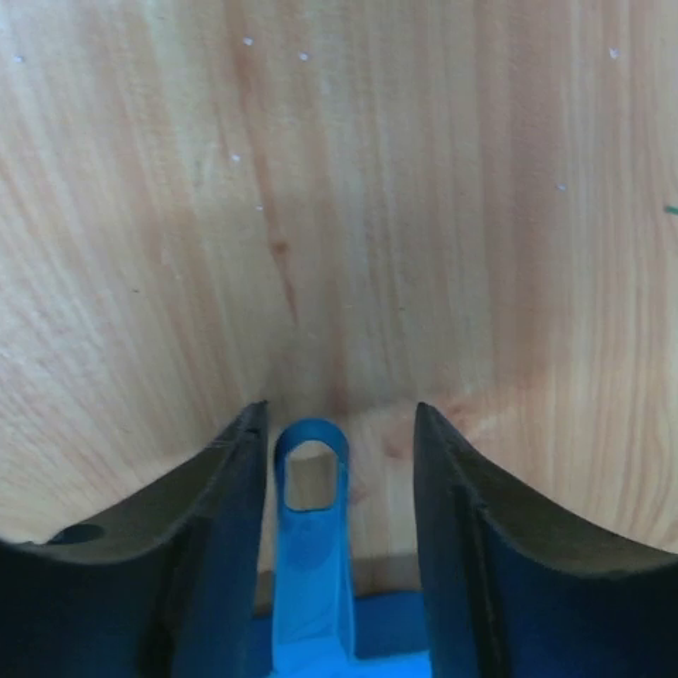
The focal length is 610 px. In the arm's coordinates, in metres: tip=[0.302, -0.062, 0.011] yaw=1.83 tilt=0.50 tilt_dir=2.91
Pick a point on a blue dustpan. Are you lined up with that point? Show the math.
Blue dustpan: pixel (331, 636)
Where the gripper would land: (331, 401)
Gap right in the picture ≈ -0.005 m
Gap up in the picture ≈ -0.059 m
Picture right, in the arm's axes = (cos(yaw), sin(yaw)) = (cos(1.83), sin(1.83)) = (-0.256, 0.967)
Picture up, in the arm's axes = (-sin(yaw), cos(yaw)) = (-0.967, -0.256)
Move = gap right * picture right + gap up * picture up = -0.005 * (-0.256, 0.967) + (-0.059) * (-0.967, -0.256) = (0.058, 0.010) m
New position = tip + move = (0.302, -0.062) + (0.058, 0.010) = (0.360, -0.052) m
Length of the move = sqrt(0.058^2 + 0.010^2) = 0.059 m
Lined up (within 0.02 m)? 0.059 >= 0.02, so no
